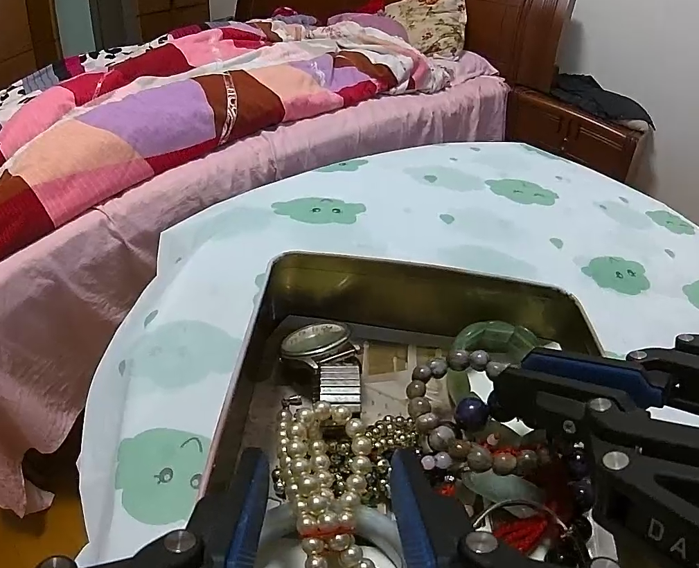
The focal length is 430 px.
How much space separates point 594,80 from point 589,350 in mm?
1913

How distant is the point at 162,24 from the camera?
263.7 centimetres

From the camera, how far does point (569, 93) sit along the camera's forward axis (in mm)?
1437

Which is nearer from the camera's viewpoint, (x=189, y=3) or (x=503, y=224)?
(x=503, y=224)

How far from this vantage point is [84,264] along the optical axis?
607 mm

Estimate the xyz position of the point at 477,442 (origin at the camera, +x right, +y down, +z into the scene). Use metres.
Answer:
(0.050, 0.059, 0.151)

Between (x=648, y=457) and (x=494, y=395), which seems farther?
(x=494, y=395)

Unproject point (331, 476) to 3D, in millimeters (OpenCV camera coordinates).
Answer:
(-6, 63, 130)

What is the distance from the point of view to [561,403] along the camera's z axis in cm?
12.3

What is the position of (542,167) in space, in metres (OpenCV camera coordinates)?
(0.207, -0.132, 0.416)

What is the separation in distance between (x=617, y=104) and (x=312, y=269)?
5.775 feet

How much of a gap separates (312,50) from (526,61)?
0.902m

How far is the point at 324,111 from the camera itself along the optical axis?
1.013 m

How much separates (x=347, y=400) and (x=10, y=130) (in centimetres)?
105.0

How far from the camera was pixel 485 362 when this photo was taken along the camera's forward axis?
16.9cm

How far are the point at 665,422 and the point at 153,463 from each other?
7.30 inches

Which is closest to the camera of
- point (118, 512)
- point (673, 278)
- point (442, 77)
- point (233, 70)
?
point (118, 512)

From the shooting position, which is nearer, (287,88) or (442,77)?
(287,88)

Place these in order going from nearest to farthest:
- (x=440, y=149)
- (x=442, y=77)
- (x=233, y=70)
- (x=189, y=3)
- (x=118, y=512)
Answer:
(x=118, y=512) → (x=440, y=149) → (x=233, y=70) → (x=442, y=77) → (x=189, y=3)

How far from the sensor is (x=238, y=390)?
137mm

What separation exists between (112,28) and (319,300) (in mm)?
3719

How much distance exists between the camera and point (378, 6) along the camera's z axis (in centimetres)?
169.1

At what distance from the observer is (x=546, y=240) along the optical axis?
0.313 meters
